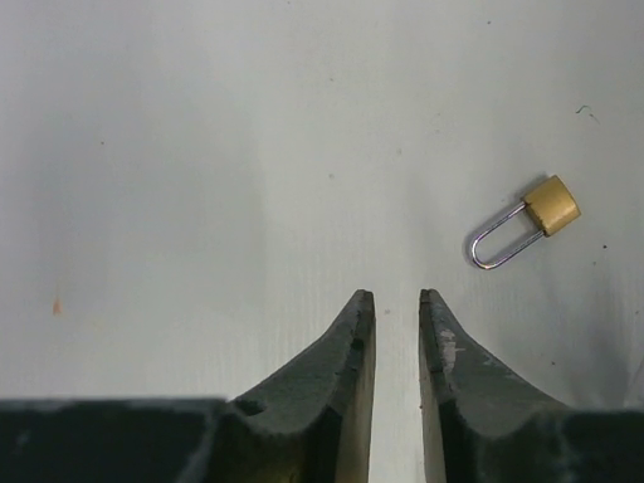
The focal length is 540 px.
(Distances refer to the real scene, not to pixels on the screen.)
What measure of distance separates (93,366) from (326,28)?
0.764 ft

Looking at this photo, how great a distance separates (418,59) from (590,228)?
0.153 m

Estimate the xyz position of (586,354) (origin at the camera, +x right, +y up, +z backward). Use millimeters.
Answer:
(168, -72, -325)

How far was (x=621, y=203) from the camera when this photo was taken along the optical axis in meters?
0.328

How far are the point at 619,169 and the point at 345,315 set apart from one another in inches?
11.17

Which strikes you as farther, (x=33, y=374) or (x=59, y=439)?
(x=33, y=374)

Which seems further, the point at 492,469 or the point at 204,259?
the point at 204,259

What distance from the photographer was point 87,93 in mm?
321

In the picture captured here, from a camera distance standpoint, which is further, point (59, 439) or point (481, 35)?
point (481, 35)

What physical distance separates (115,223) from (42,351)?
0.256 feet

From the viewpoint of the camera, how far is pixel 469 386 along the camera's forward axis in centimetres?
8.2

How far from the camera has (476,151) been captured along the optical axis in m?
0.327

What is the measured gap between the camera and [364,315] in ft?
0.409

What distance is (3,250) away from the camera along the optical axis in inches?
12.51

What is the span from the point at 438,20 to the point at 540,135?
0.096m

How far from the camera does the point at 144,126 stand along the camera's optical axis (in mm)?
321

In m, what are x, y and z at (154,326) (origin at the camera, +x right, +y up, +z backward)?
(-0.092, -0.047, -0.319)

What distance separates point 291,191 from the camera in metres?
0.323

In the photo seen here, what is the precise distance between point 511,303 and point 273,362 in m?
0.147

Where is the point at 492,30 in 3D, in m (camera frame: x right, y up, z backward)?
(0.107, 0.133, -0.329)

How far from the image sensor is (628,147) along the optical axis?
12.96 inches
